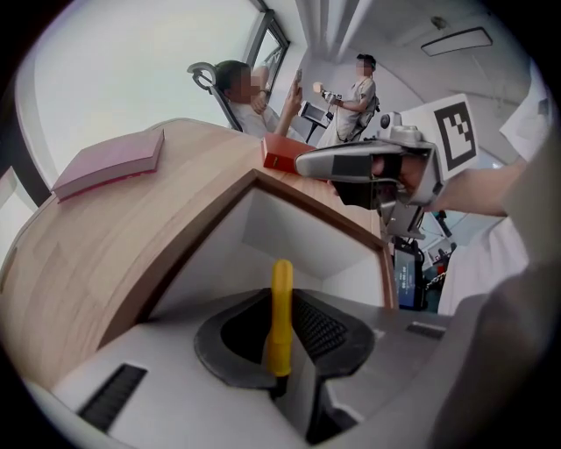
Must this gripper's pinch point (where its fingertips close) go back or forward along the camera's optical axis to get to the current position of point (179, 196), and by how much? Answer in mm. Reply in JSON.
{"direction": "forward", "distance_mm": 54}

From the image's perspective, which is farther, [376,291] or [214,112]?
[214,112]

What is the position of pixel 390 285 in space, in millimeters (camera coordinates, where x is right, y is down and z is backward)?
(74, 41, -68)

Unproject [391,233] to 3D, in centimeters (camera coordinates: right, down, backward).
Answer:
(13.3, 1.2, -12.9)

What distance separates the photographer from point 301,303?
8.5 cm

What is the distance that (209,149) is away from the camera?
0.26 metres

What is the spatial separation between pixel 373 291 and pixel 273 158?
28.6cm

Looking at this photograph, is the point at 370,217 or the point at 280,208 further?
the point at 370,217

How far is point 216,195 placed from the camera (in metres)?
0.19

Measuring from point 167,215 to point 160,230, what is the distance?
24 mm

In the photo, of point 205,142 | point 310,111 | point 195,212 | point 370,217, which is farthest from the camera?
point 310,111

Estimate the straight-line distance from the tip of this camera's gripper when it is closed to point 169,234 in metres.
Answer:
0.15

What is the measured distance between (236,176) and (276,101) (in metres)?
2.36

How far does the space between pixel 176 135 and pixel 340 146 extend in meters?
0.41

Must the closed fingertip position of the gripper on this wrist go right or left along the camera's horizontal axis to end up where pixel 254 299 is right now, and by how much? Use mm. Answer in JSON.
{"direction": "left", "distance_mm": 25}

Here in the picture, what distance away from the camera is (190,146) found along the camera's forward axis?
0.817ft

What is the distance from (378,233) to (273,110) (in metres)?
0.87

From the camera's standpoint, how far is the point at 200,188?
0.19m

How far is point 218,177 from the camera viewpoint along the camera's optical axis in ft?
0.70

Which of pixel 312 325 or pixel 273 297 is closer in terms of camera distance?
pixel 312 325

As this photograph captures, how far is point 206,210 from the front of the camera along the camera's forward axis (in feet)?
0.19

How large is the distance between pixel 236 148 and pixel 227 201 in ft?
0.99

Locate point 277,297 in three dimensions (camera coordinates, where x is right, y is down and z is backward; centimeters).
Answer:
(-0.1, 5.9, -9.7)

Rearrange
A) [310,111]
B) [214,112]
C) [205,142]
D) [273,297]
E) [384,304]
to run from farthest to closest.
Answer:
1. [310,111]
2. [214,112]
3. [205,142]
4. [273,297]
5. [384,304]

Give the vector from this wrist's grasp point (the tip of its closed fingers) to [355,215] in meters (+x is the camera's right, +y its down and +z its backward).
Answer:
(0.174, -0.074, -0.180)

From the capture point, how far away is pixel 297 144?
368 millimetres

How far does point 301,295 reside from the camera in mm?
91
